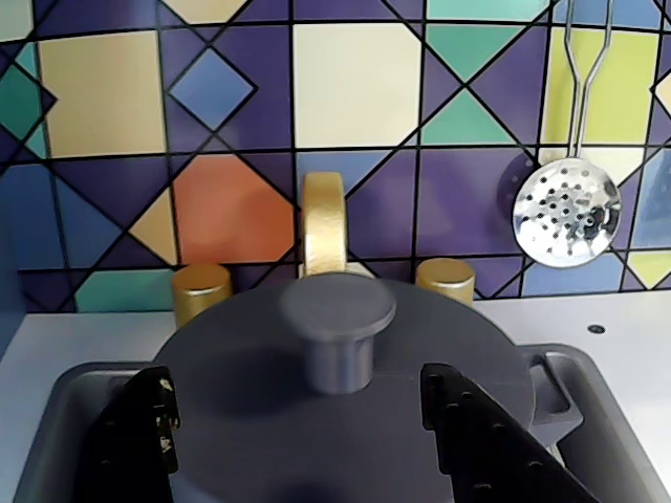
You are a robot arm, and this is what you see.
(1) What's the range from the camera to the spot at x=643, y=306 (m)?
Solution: 0.350 m.
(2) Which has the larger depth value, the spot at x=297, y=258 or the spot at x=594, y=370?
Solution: The spot at x=297, y=258.
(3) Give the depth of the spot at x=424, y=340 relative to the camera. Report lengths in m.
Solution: 0.178 m.
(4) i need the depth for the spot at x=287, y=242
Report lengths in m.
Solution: 0.336 m.
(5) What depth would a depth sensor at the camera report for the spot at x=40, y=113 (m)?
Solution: 0.307 m.
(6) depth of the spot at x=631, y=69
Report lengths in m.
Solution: 0.309 m.
